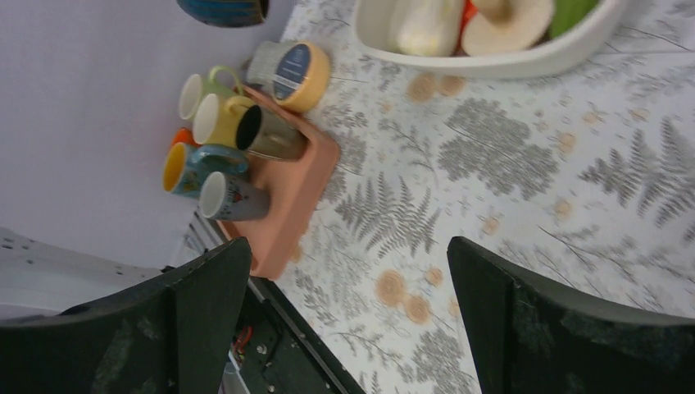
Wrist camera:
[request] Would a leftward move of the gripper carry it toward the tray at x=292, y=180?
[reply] yes
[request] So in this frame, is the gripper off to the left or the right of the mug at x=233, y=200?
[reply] right
